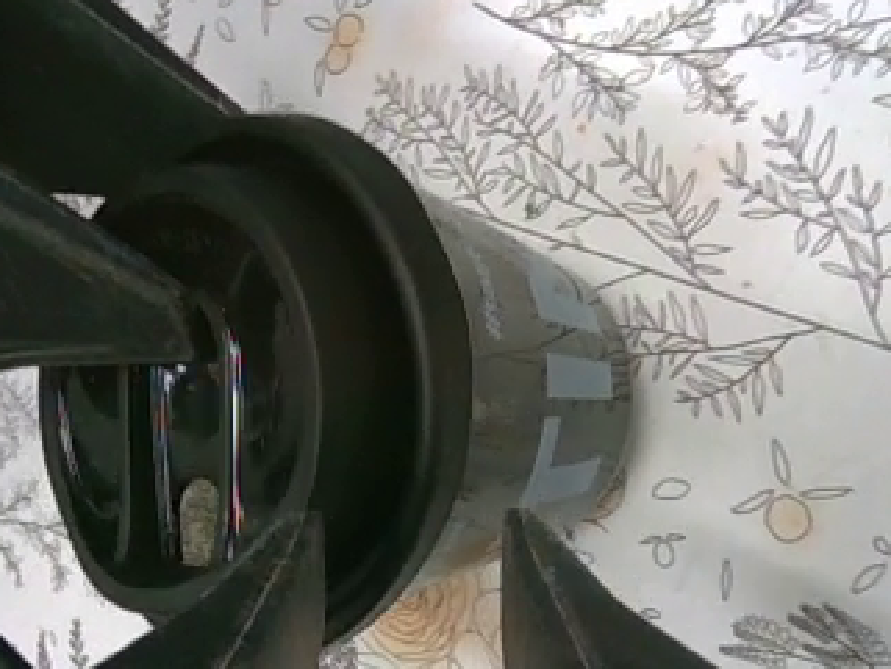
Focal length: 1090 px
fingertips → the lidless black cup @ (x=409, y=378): 2.3 cm
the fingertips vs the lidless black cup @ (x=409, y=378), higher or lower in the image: lower
